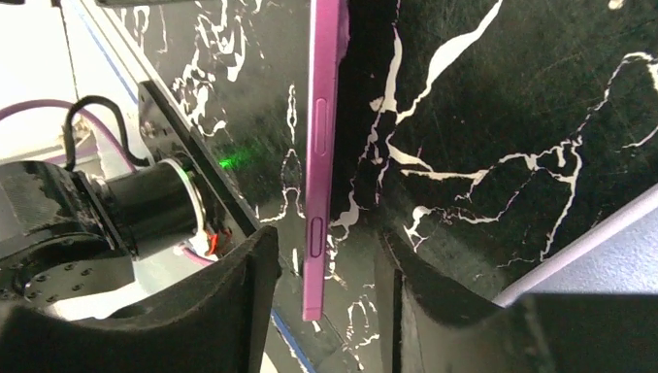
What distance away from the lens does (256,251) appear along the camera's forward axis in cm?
11.4

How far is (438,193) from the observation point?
0.498 ft

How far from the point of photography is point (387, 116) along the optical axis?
0.16 metres

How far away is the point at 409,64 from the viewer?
142 mm

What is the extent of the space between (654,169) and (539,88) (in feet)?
0.11

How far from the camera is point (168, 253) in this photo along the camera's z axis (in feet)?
1.58

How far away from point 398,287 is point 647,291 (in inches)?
2.91

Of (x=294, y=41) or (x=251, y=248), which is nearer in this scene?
(x=251, y=248)

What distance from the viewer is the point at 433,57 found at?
0.439 ft

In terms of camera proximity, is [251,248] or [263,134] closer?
[251,248]

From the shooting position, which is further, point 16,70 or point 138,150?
point 16,70

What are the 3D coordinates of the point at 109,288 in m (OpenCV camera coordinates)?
(-0.144, 0.067, 0.280)

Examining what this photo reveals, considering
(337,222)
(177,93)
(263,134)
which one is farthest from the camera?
(177,93)

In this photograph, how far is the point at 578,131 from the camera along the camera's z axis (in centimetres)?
10.8

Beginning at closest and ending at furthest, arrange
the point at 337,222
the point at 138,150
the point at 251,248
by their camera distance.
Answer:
the point at 251,248 < the point at 337,222 < the point at 138,150

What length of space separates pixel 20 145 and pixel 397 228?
581 millimetres

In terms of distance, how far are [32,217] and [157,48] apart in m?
0.14

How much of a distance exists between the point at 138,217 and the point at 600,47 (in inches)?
10.84

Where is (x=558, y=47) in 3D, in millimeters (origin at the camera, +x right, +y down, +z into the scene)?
(59, -36, 104)

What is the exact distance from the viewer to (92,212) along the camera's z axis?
0.884ft

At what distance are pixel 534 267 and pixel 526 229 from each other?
0.01m

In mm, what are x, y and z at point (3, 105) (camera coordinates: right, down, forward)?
(-396, -99, 522)

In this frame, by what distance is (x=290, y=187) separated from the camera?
230 mm
